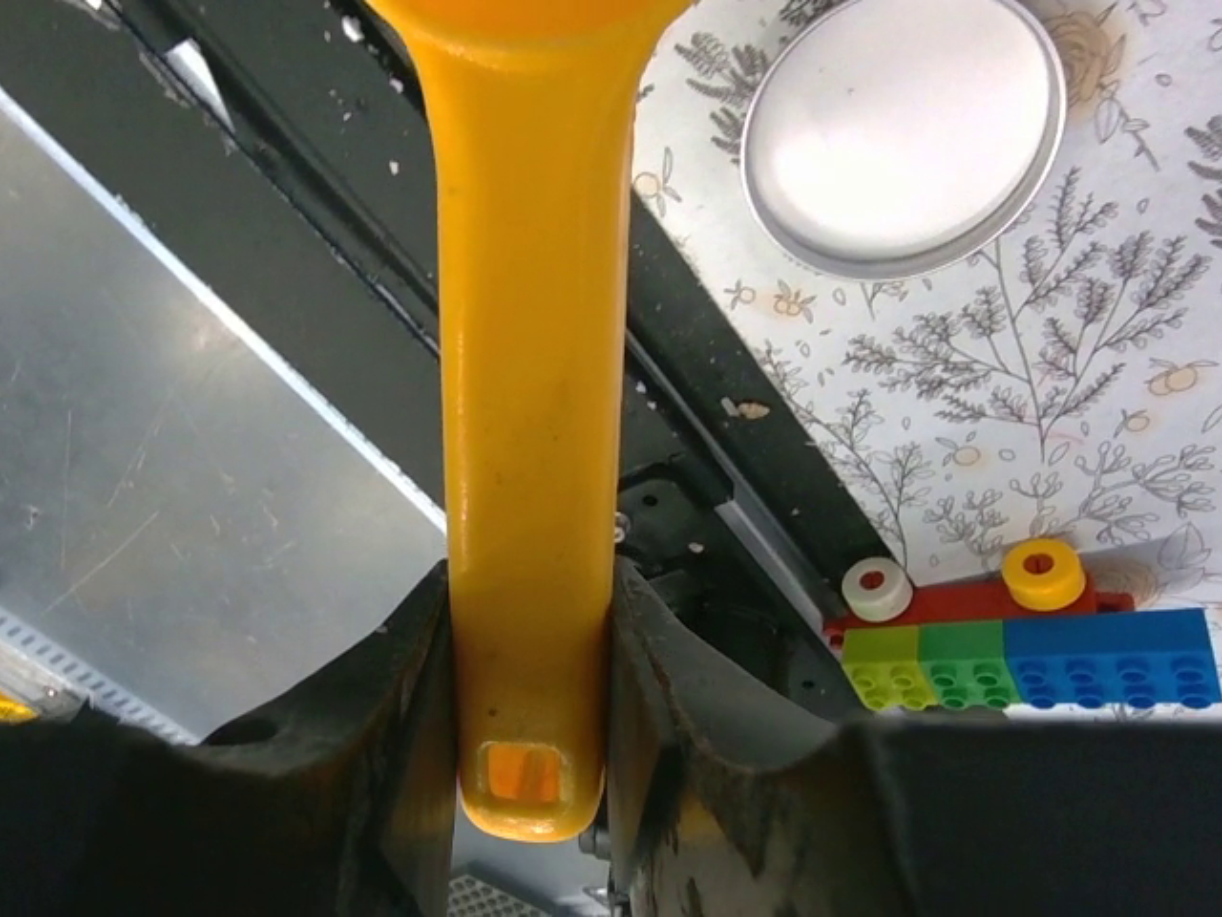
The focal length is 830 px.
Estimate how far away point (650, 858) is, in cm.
7.3
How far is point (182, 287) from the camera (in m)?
0.33
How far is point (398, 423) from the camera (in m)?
0.35
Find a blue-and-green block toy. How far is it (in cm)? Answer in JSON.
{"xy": [1133, 658], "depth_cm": 29.4}
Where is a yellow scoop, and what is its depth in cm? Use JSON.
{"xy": [531, 65], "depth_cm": 8.6}
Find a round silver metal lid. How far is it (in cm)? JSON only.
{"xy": [902, 132], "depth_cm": 24.0}
